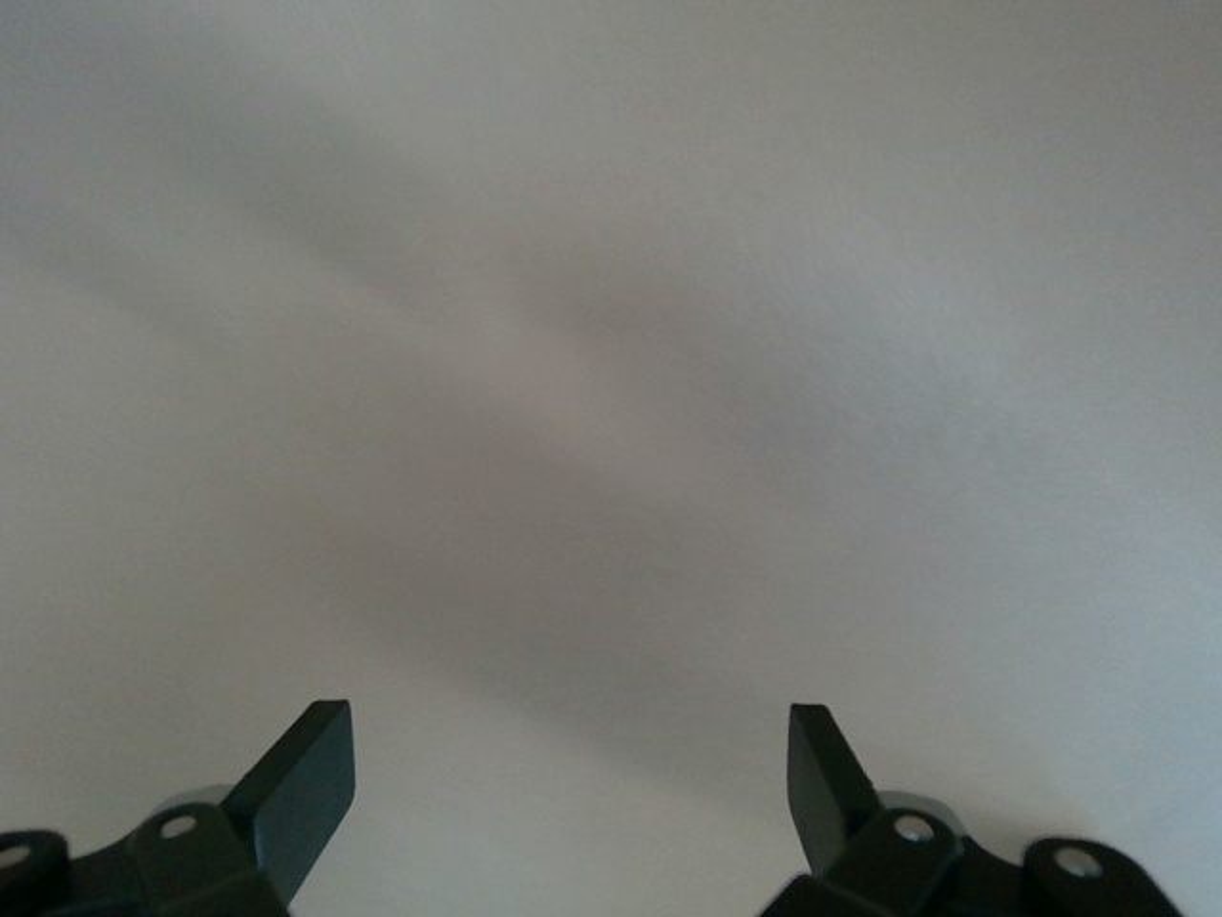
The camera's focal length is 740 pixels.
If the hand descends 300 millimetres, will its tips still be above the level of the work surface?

no

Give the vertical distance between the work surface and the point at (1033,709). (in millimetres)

about 0 millimetres

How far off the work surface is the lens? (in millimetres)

about 296 millimetres

